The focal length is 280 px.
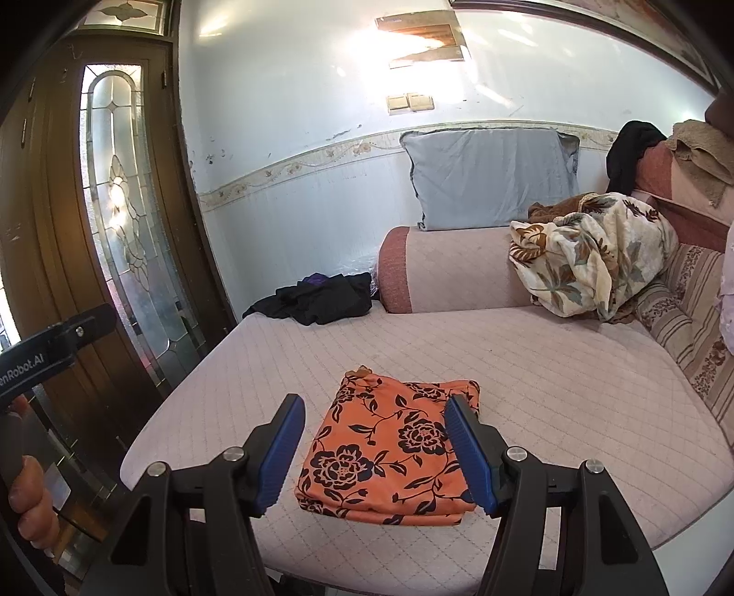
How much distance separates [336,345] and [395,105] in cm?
89.5

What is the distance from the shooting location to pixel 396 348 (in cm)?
66.2

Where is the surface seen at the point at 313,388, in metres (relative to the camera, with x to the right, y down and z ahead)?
(-0.120, 0.138, 0.573)

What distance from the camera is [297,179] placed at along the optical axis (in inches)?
40.78

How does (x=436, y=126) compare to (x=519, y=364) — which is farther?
(x=436, y=126)

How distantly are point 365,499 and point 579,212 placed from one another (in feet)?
2.825

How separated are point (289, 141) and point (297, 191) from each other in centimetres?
22.6

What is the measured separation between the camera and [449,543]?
249 millimetres

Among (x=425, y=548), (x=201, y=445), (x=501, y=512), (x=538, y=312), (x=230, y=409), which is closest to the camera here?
(x=501, y=512)

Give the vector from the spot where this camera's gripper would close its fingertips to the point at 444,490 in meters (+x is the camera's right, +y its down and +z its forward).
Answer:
(0.082, 0.153, 0.140)

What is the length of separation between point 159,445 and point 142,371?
531 mm

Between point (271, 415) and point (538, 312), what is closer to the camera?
point (271, 415)

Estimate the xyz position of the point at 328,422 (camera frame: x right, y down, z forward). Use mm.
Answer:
(-62, 147, 393)

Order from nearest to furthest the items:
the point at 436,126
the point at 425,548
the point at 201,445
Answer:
the point at 425,548 → the point at 201,445 → the point at 436,126

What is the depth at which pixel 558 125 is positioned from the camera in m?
0.693

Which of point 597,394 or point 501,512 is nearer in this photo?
point 501,512

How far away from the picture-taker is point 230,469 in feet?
0.220

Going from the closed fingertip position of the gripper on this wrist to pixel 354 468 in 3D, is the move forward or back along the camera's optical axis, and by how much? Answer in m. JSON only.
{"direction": "forward", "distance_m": 0.195}

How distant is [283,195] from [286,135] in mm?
271

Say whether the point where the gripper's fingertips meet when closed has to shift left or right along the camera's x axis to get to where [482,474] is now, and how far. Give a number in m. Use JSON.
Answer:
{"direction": "right", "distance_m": 0.033}

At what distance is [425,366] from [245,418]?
391 mm

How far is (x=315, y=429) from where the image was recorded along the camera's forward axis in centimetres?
46.4

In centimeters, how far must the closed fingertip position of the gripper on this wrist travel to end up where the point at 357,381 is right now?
36.8

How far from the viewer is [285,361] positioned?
68.5 centimetres

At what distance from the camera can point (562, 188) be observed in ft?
2.350

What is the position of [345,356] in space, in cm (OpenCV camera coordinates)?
(-5.9, 8.1, 66.5)

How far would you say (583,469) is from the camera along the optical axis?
0.060 meters
